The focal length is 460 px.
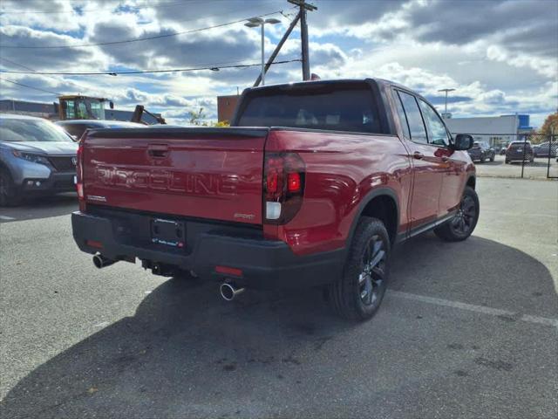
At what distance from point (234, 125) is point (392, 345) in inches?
109

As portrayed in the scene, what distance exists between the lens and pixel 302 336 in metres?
3.32

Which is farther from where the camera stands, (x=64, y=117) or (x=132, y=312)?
(x=64, y=117)

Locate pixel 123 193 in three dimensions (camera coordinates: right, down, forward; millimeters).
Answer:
(-1141, -118, 3371)

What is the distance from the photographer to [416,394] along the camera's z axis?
2586 millimetres

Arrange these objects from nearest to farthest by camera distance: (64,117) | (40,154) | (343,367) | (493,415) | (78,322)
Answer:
(493,415) → (343,367) → (78,322) → (40,154) → (64,117)

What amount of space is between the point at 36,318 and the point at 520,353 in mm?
3528

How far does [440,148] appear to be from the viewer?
4988 mm

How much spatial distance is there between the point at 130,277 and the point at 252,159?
2.51 metres

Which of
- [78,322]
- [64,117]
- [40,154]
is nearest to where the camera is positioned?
[78,322]

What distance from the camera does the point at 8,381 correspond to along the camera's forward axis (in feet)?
8.78

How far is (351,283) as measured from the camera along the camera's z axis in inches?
130

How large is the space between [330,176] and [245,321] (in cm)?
139

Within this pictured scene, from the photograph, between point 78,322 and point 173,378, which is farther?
point 78,322

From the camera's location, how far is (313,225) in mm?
2826

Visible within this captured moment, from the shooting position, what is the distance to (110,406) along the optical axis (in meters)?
2.45

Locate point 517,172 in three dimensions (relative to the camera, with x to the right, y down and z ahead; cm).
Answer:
(1065, -166, 2055)

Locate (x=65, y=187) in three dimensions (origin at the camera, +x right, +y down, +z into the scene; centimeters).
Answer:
(-396, -41, 855)

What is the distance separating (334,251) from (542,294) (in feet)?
7.86

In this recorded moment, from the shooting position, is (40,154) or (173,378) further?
(40,154)

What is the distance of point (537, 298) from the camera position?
13.3 ft

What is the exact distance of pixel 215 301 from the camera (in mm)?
3959

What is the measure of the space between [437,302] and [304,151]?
6.86ft
